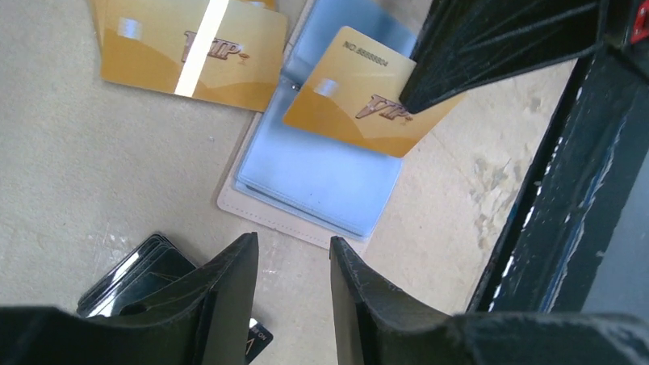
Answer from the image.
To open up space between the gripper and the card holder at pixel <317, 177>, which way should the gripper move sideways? Left.
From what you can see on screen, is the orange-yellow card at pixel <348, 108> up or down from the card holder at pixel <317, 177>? Up.
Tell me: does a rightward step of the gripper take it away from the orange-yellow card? Nope.
